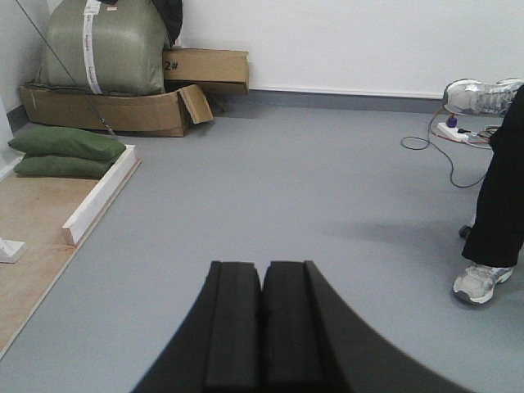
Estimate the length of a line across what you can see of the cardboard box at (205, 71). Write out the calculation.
Real span ≈ 25.3 cm
Edge pixels: (204, 90), (207, 49)
Apparent span = √((207 - 204)² + (90 - 49)²) = 41 px
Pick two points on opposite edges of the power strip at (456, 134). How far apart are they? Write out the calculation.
Real span ≈ 20.0 cm
Edge pixels: (437, 125), (468, 140)
Apparent span = √((468 - 437)² + (140 - 125)²) = 34 px
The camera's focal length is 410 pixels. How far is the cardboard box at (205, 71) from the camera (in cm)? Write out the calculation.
Distance = focal length × real span / apparent span = 410 × 25.3 / 41 = 253.0 cm
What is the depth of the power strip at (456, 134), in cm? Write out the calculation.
Distance = focal length × real span / apparent span = 410 × 20.0 / 34 = 241.2 cm
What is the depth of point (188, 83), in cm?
243.2
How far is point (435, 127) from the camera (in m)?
2.504
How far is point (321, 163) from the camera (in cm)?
210.3
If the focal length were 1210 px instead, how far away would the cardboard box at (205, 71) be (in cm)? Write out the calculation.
Distance = focal length × real span / apparent span = 1210 × 25.3 / 41 = 746.7 cm
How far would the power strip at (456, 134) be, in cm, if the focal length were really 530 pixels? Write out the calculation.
Distance = focal length × real span / apparent span = 530 × 20.0 / 34 = 311.8 cm
